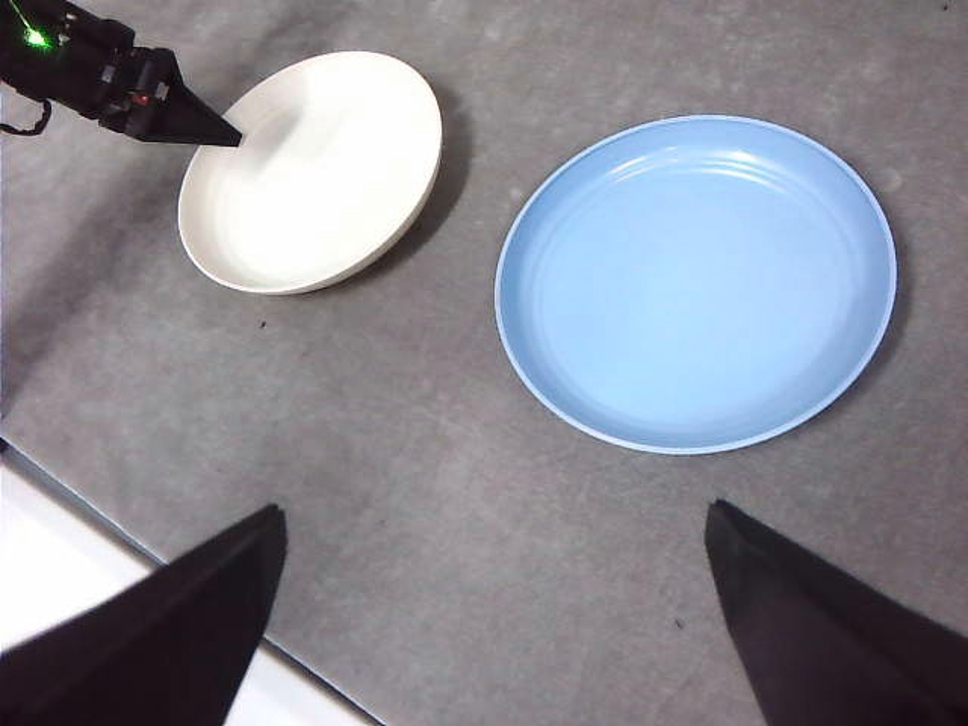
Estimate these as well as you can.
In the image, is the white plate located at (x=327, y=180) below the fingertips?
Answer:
no
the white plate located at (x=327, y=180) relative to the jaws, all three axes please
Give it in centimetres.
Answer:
12.0 cm left, then 1.6 cm up, then 39.6 cm forward
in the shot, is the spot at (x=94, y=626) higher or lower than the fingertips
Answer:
lower
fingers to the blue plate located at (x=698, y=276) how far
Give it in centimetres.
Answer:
28.3 cm
